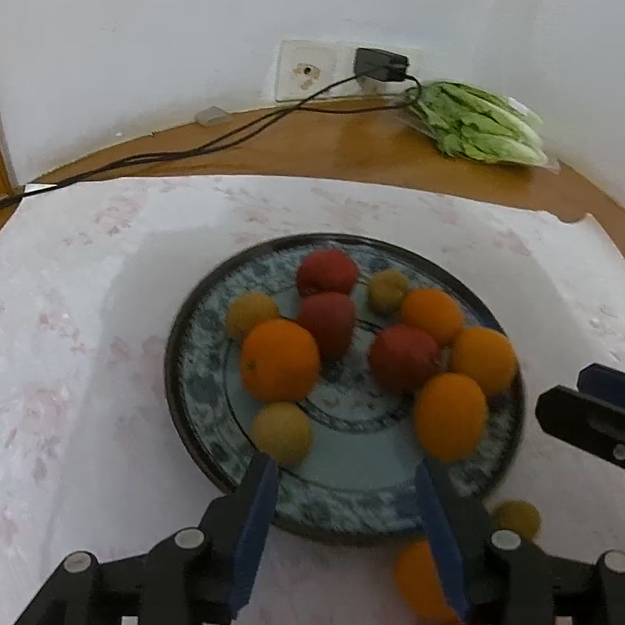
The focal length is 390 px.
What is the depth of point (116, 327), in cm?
18.5
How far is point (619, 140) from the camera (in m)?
0.434
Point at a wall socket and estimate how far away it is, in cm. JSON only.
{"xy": [309, 65], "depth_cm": 39.0}
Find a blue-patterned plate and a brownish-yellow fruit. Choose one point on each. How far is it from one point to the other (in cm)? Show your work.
Blue-patterned plate: at (351, 491), depth ≈ 15.4 cm
Brownish-yellow fruit: at (252, 308), depth ≈ 17.6 cm
Offset in the image plane ≈ 9.1 cm
Depth offset = 17.6 - 15.4 = 2.2 cm
Total distance = √(offset in the image plane² + depth offset²) = √(9.1² + 2.2²) = 9.4 cm
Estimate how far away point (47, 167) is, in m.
0.276
